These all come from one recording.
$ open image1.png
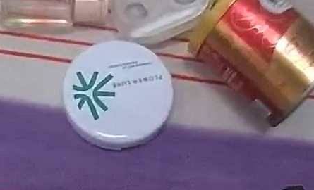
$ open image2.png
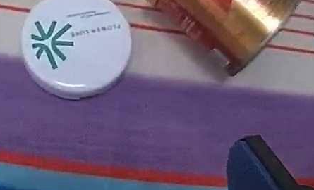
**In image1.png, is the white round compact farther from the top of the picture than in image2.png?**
yes

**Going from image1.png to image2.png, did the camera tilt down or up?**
down

